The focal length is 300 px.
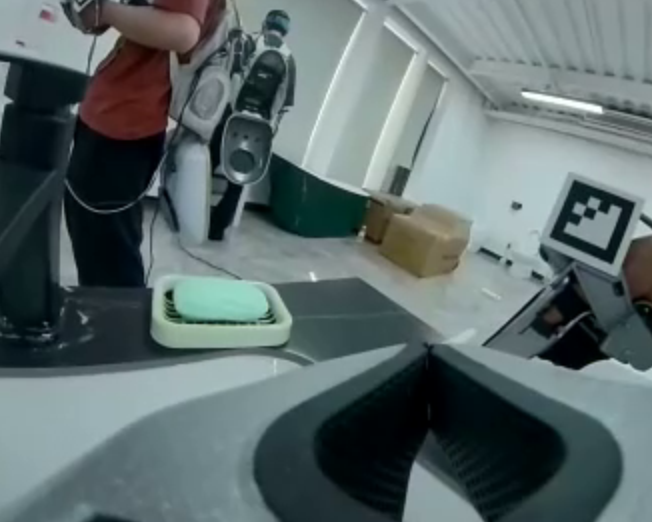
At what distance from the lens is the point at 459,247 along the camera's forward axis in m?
3.141

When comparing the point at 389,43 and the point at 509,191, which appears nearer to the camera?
the point at 389,43

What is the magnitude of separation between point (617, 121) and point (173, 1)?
183.51 inches

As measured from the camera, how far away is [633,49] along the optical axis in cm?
138.0

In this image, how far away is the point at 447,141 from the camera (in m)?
4.240

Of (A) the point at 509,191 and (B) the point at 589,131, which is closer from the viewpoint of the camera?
(B) the point at 589,131

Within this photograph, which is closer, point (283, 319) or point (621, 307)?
point (621, 307)

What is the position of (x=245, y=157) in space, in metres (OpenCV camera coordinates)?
(-0.571, -0.678, 2.030)

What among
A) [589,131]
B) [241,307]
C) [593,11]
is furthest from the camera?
[589,131]

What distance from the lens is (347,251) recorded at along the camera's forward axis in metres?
3.045

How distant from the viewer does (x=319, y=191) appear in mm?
2855

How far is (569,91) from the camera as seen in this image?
273.7cm

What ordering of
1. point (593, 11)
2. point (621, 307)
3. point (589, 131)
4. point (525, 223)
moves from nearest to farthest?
point (621, 307) < point (593, 11) < point (589, 131) < point (525, 223)

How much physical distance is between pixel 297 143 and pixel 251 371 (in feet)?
11.196

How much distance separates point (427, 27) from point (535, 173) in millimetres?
2714

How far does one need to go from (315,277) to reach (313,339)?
6.630 ft

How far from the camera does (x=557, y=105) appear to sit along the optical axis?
3078mm

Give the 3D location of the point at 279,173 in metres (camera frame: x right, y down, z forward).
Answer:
(-0.464, -0.808, 2.847)

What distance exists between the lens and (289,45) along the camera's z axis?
2.664 m

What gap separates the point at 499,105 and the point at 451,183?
5.266ft

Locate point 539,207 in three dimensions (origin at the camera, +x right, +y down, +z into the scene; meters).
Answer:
(3.139, -0.717, 3.698)

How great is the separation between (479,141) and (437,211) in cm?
244.7

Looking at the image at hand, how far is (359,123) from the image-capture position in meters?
3.580
